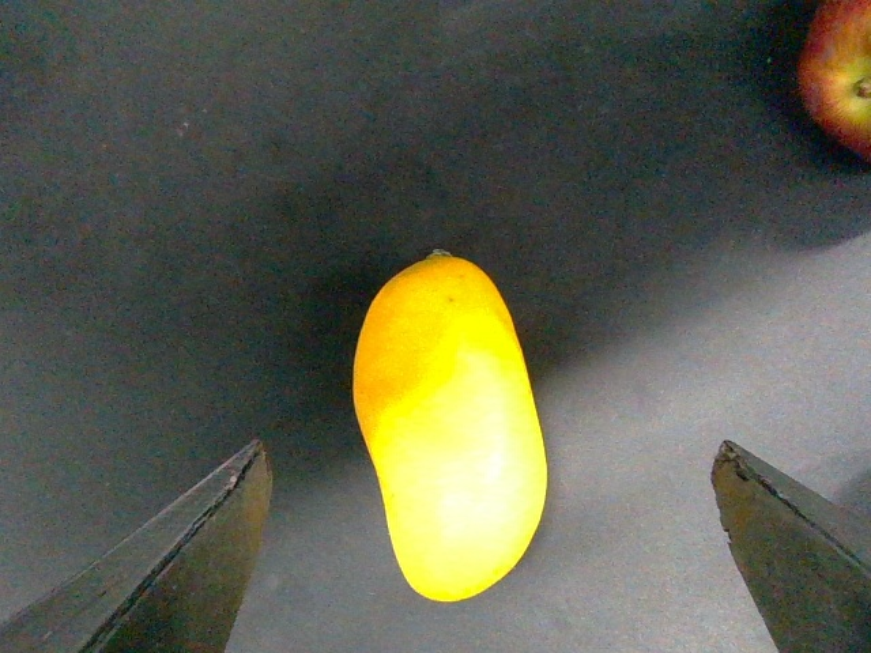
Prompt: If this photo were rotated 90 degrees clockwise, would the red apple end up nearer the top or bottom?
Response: bottom

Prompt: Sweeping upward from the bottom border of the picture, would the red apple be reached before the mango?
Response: no

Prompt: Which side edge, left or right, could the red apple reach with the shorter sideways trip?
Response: right

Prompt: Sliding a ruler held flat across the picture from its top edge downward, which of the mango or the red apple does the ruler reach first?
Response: the red apple

